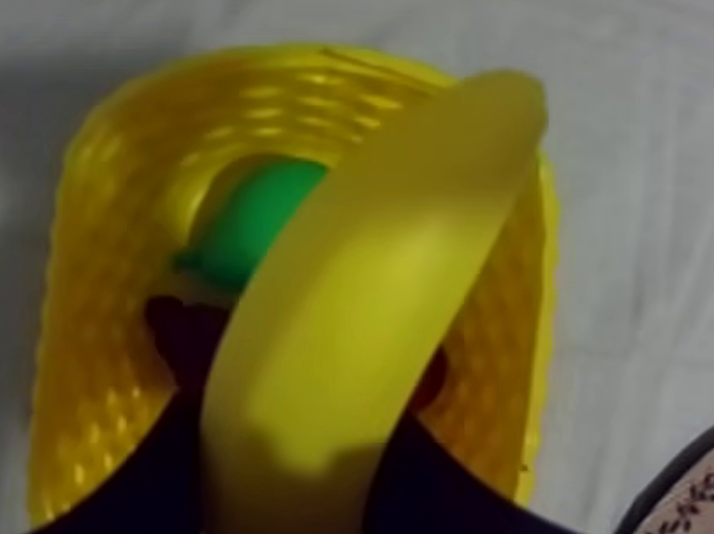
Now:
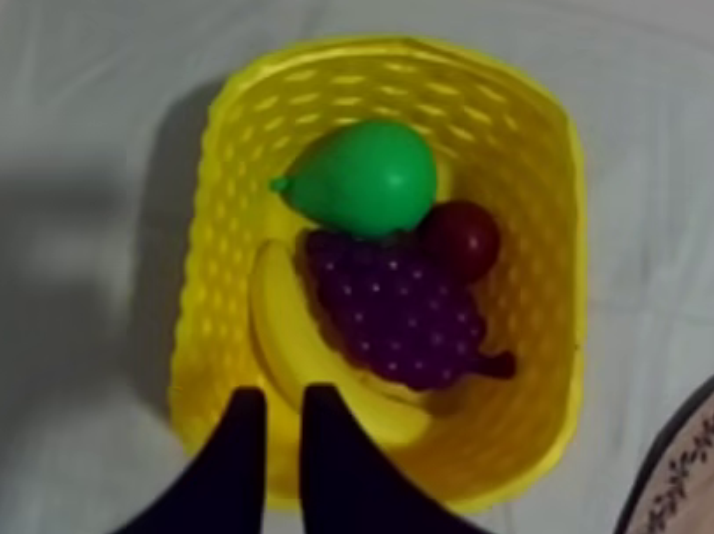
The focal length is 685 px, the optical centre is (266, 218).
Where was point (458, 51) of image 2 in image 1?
[396, 61]
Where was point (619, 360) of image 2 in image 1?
[598, 415]
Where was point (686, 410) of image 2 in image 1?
[671, 473]
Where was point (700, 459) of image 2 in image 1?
[683, 528]
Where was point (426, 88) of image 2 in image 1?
[359, 102]
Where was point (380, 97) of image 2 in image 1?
[303, 110]
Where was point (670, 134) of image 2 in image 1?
[679, 136]
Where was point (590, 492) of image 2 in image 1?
out of view
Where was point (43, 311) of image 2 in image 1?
out of view
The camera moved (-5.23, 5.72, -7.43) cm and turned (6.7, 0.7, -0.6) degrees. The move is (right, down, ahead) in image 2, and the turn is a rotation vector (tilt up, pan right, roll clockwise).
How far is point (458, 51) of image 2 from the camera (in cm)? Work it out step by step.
Same point in image 1: (396, 61)
Lens distortion: too large to triangulate
Depth by eye: about 34.2 cm
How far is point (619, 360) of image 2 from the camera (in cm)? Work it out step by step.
Same point in image 1: (598, 415)
Lens distortion: too large to triangulate
Depth by eye: about 39.7 cm
